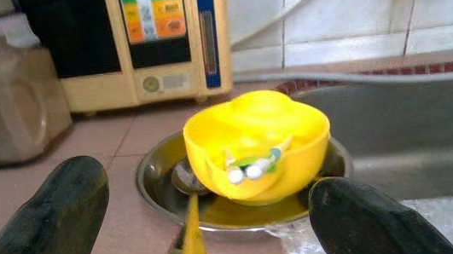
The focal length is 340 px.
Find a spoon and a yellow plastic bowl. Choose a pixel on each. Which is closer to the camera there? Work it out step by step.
Spoon: at (188, 249), depth ≈ 17.8 cm
Yellow plastic bowl: at (252, 124), depth ≈ 31.4 cm
Depths: 17.8 < 31.4
Closer: spoon
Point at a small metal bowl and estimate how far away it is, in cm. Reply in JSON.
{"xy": [220, 213], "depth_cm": 26.2}
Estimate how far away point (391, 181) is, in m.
0.530
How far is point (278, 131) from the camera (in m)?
0.304
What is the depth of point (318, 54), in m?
0.566
